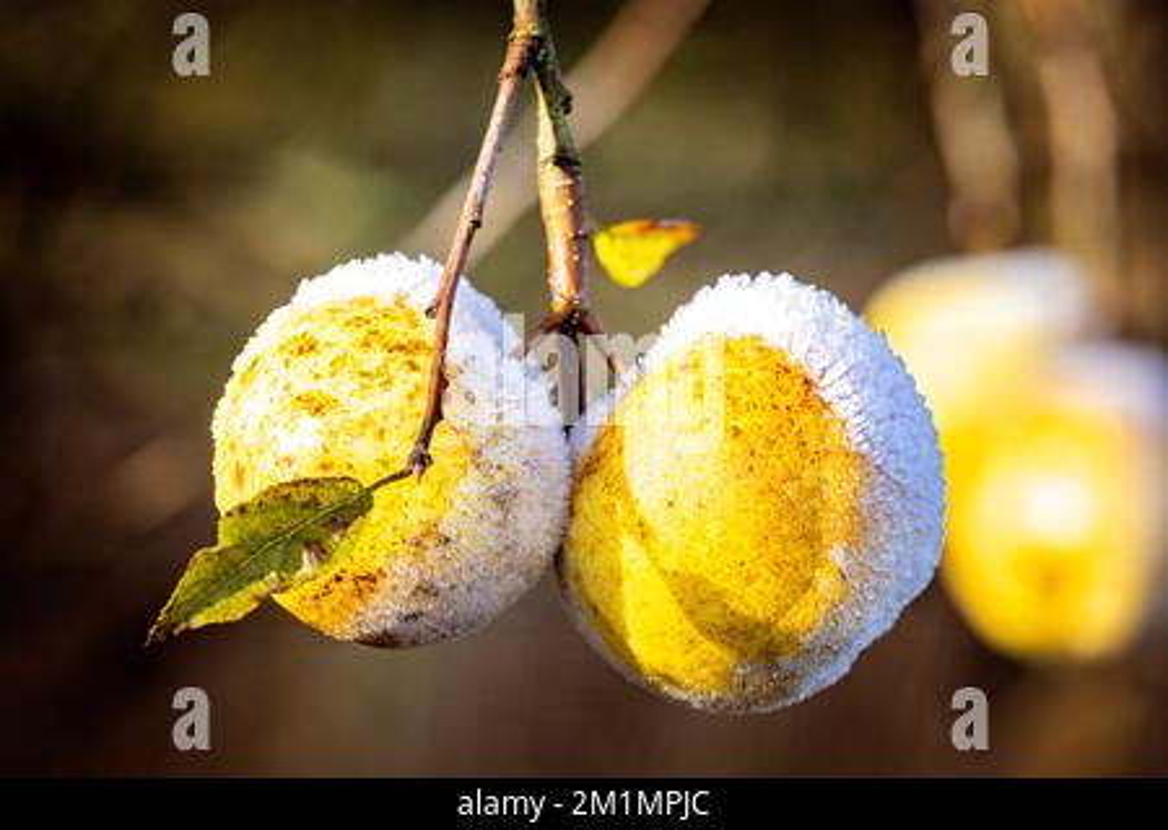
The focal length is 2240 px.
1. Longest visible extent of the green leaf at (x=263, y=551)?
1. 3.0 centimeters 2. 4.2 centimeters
2
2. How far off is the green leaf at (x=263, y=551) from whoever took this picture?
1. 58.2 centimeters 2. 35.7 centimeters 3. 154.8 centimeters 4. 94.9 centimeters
2
